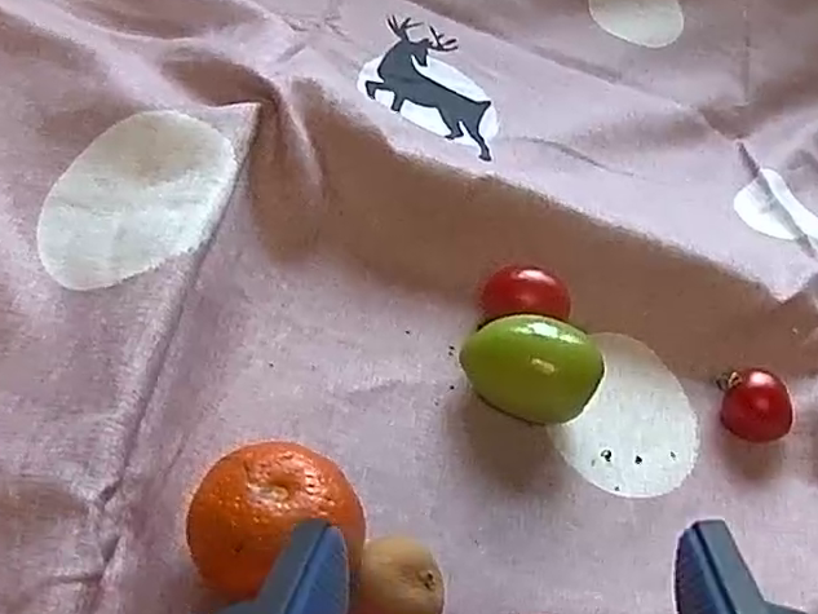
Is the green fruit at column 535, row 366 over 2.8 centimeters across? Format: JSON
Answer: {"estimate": true}
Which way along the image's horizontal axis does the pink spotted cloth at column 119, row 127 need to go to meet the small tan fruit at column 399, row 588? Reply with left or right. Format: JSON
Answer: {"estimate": "right"}
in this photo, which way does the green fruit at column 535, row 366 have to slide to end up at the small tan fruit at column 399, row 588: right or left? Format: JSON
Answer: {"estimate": "left"}
